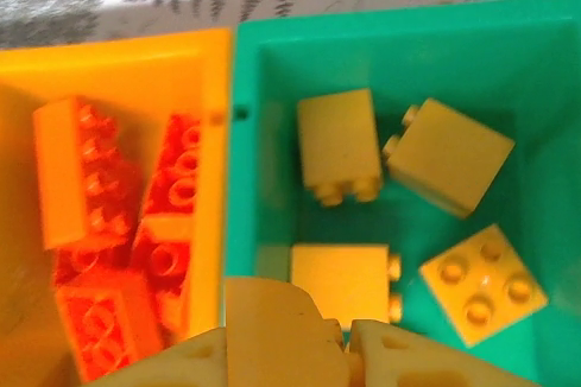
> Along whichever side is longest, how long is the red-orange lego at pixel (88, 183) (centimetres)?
6.7 cm
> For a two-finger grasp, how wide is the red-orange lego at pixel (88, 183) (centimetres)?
4.6 cm
